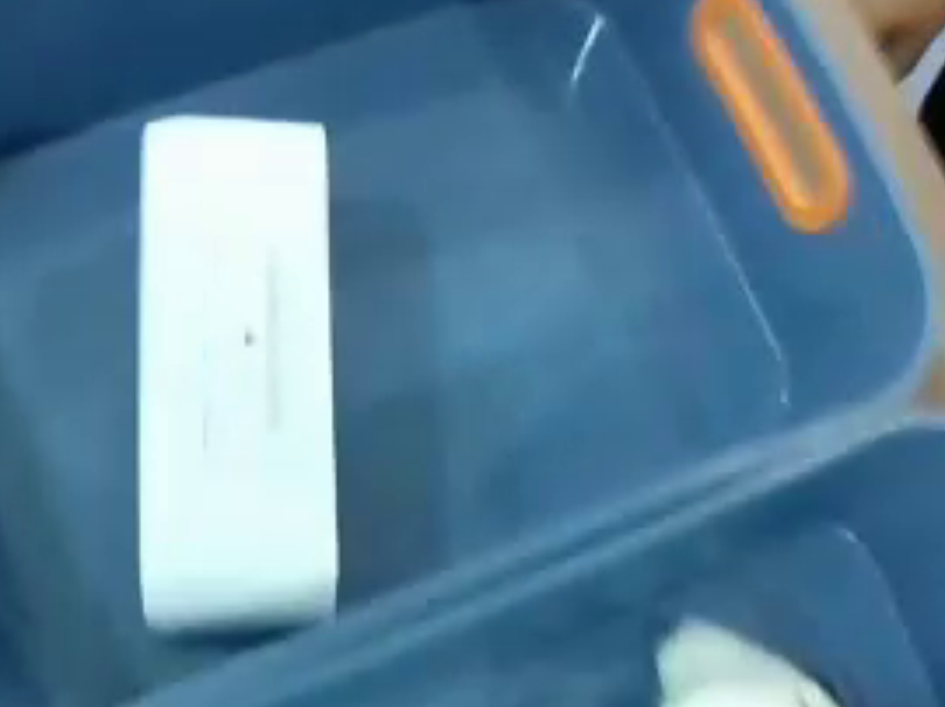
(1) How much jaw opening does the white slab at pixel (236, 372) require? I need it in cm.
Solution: 4.7 cm
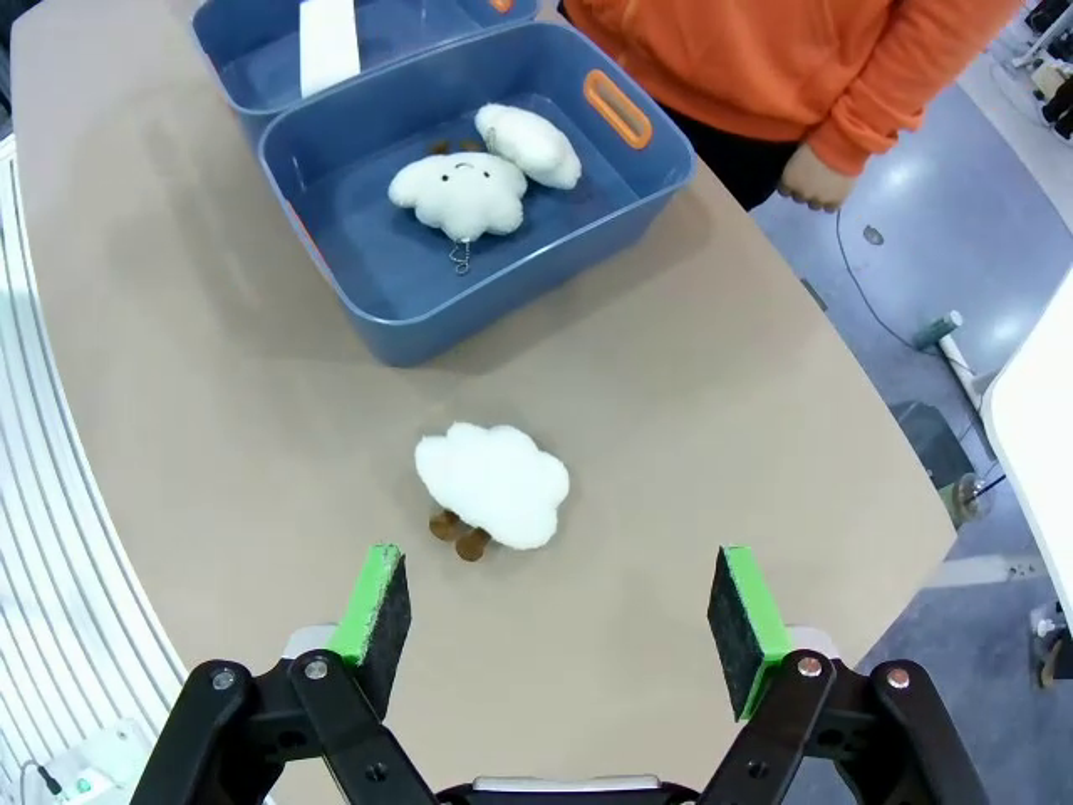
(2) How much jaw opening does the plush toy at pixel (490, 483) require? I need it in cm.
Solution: 8.7 cm
